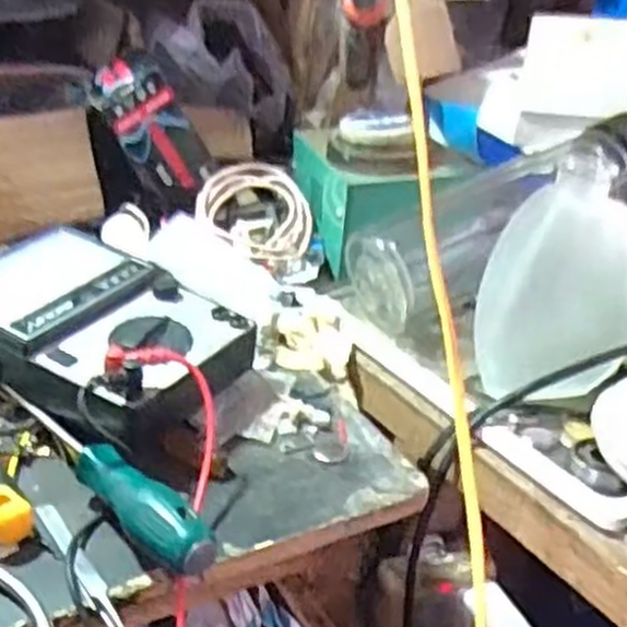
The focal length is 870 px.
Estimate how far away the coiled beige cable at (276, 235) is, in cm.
65.5
